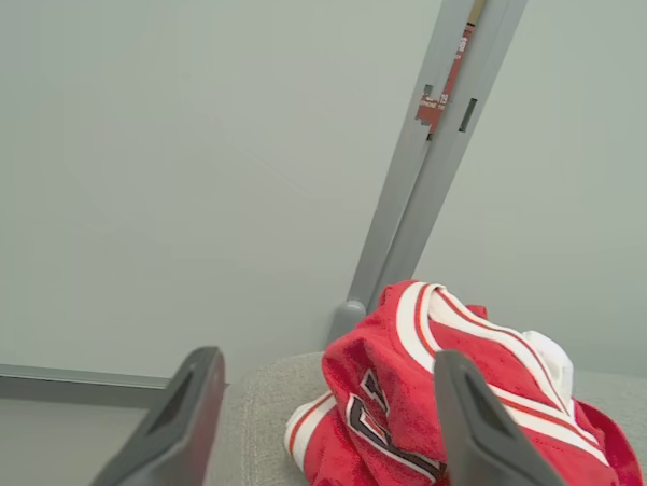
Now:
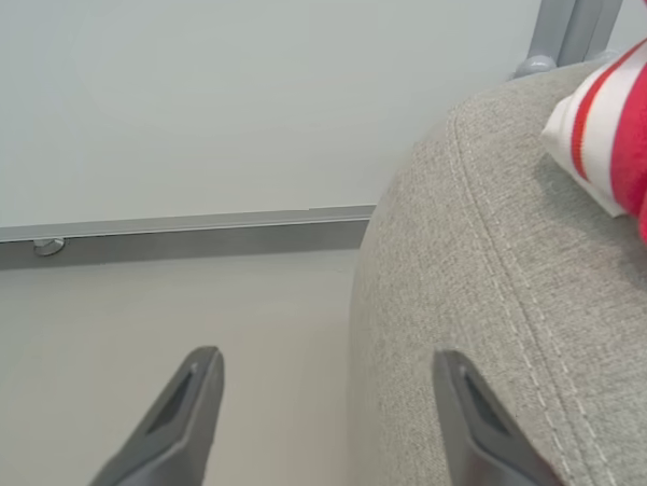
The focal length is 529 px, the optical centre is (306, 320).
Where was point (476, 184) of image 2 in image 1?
[252, 440]
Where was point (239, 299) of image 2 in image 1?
[86, 449]
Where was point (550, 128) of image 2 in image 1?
[288, 425]
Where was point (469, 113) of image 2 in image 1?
[264, 381]
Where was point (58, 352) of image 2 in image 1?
out of view
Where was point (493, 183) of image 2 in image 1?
[261, 442]
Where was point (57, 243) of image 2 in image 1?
out of view
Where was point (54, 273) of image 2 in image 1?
out of view
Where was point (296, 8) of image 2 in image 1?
[178, 238]
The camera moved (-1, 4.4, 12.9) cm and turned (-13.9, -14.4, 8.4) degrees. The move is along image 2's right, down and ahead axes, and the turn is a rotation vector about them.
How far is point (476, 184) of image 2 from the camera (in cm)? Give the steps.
In image 1: (252, 440)
Lens distortion: small
Without the rotation = (252, 440) rotated by (13.9, 14.4, -8.4) degrees = (394, 307)
Shift in y = 307 - 184 = 123 px
Pixels from centre = 307 - 320 = -13 px
Depth = (focal length * move down - pixels from centre * move ahead) / shift = (529 * 4.4 - (-13) * 12.9) / 123 = (2327.6 - (-167.7)) / 123 = 2495.3 / 123 = 20.3 cm
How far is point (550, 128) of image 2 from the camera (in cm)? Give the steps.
In image 1: (288, 425)
Lens distortion: small
Without the rotation = (288, 425) rotated by (13.9, 14.4, -8.4) degrees = (428, 288)
Shift in y = 288 - 128 = 160 px
Pixels from centre = 288 - 320 = -32 px
Depth = (focal length * move down - pixels from centre * move ahead) / shift = (529 * 4.4 - (-32) * 12.9) / 160 = (2327.6 - (-412.8)) / 160 = 2740.4 / 160 = 17.1 cm
